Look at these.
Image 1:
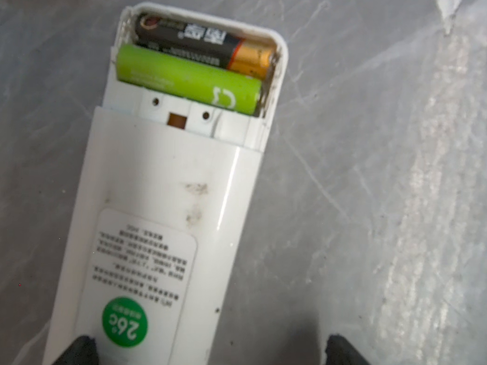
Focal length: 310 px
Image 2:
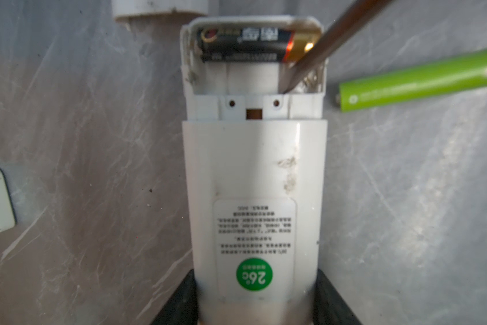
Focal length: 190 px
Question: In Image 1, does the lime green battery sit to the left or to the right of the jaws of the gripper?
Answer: left

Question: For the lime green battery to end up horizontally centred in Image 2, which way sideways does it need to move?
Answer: left

